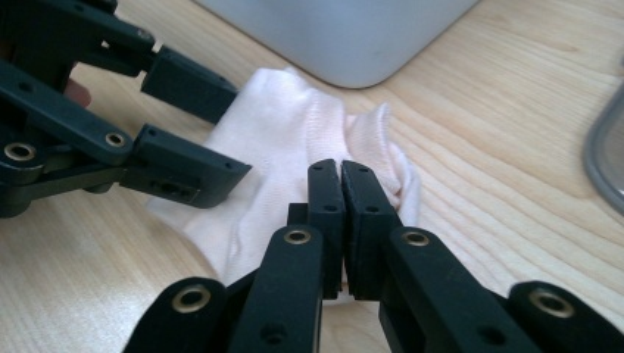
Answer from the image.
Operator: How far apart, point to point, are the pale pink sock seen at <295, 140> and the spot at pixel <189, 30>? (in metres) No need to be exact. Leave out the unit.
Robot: 0.14
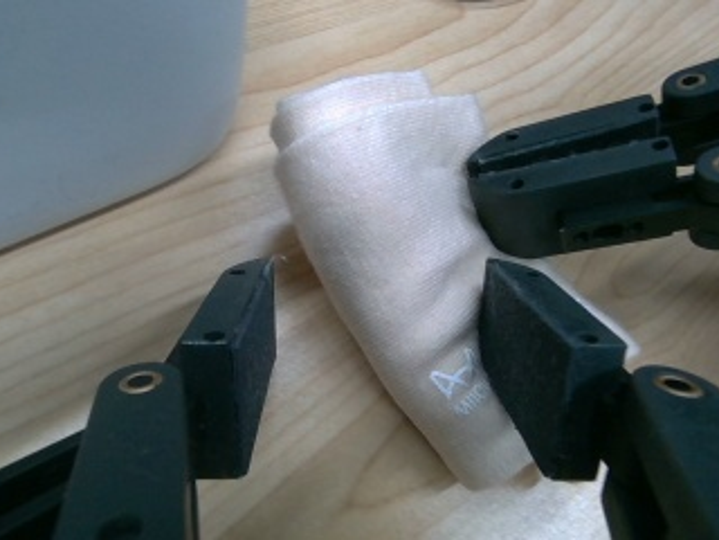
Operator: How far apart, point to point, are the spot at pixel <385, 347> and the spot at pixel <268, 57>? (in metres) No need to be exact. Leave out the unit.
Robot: 0.11
